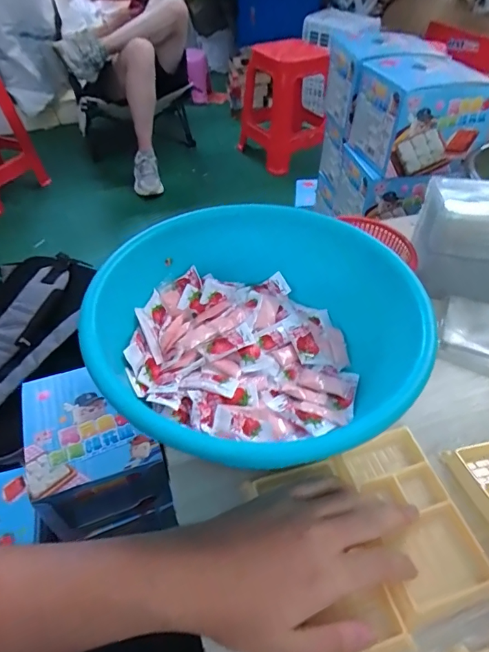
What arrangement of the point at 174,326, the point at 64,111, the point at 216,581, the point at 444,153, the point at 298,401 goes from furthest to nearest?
the point at 64,111 → the point at 444,153 → the point at 174,326 → the point at 298,401 → the point at 216,581

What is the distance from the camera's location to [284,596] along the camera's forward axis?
0.260 metres

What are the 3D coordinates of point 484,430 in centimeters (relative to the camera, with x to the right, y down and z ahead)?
(22.3, 9.6, 39.3)

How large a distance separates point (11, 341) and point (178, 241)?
0.568m

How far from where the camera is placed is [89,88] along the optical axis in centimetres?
154.4

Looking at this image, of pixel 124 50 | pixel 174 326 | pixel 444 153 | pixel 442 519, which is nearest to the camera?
pixel 442 519

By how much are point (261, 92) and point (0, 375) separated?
1.793m

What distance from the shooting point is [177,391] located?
14.97 inches

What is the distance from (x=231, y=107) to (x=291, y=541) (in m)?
2.120

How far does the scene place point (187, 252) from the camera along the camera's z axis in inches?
17.83

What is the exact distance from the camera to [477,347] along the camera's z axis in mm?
456

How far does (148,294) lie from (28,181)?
5.316 feet

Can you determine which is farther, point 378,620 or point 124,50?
point 124,50

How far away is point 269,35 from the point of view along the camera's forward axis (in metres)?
2.042

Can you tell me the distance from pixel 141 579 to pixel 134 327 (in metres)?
0.220

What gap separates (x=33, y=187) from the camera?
183.2 centimetres

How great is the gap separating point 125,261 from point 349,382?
24.2cm

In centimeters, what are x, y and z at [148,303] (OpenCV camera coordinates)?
(-9.6, -2.3, 43.5)

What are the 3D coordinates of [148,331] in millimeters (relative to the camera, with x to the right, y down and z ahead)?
(-92, 6, 421)

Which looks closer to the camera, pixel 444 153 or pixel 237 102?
pixel 444 153

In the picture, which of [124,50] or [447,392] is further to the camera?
[124,50]

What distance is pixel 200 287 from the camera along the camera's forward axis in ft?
1.533

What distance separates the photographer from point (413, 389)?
0.989 ft
